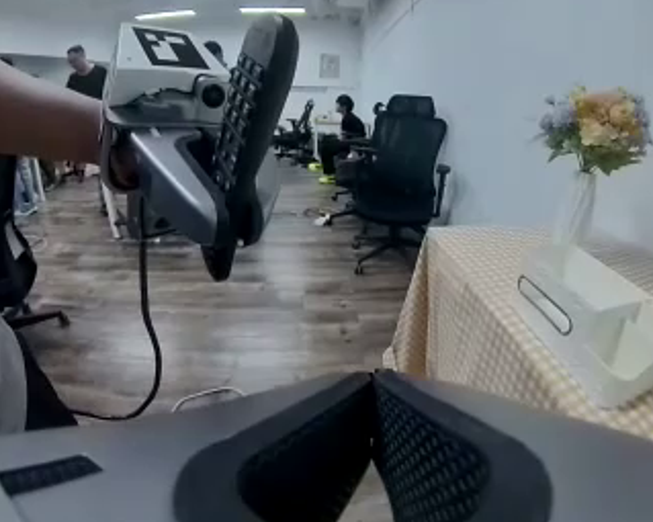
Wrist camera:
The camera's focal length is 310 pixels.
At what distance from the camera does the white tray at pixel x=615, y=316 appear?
283 mm or so.
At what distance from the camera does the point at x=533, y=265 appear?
401 mm or so.
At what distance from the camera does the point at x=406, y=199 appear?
2038 mm or so.
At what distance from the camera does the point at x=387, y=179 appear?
2089 mm or so.
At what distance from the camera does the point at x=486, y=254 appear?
620 mm or so.
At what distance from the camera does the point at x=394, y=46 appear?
3115 mm or so.
